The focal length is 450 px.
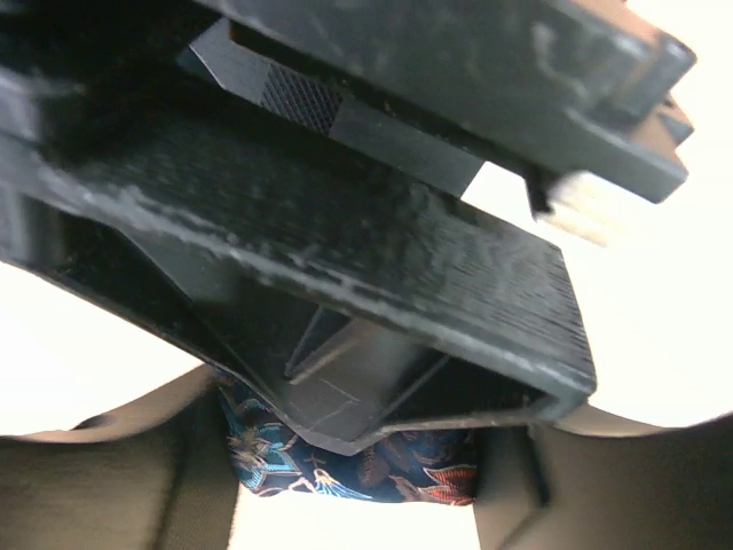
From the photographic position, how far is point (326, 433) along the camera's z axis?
100mm

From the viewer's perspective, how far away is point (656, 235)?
0.451ft

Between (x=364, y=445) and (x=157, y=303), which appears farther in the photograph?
(x=364, y=445)

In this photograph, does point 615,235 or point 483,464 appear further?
point 483,464

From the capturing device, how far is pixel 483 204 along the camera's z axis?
136mm

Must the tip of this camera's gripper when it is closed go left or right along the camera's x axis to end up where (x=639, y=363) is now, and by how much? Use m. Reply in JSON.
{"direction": "right", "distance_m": 0.096}

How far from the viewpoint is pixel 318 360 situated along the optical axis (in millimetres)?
79

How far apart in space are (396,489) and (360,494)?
0.034ft

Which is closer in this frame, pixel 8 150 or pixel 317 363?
pixel 8 150

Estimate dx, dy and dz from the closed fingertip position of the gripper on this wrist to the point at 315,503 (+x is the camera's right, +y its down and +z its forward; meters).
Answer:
(-0.017, 0.070, 0.025)

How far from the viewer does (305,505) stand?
0.574ft

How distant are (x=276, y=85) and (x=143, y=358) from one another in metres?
0.112

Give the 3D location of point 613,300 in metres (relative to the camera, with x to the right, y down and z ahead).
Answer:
(0.079, 0.008, 0.144)

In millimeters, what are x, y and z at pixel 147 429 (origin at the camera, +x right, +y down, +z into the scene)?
(-32, 22, 64)

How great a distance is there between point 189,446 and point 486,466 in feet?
0.187

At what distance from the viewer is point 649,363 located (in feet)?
0.496

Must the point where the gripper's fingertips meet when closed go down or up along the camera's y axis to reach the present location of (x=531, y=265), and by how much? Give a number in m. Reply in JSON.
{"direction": "up", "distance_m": 0.020}

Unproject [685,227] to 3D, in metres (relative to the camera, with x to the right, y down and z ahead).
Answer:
(0.098, -0.015, 0.137)

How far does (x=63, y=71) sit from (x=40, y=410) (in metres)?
0.178

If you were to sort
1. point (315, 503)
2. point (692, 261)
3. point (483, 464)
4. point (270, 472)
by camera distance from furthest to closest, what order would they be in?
point (315, 503), point (692, 261), point (270, 472), point (483, 464)

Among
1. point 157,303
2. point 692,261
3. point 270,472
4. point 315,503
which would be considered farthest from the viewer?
point 315,503

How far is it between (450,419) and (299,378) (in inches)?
1.23

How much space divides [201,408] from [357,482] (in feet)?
0.176

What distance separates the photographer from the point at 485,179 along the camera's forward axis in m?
0.134

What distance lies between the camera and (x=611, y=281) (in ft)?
0.467

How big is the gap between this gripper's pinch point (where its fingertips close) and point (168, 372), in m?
0.069

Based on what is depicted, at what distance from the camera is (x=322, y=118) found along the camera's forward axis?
0.091 m
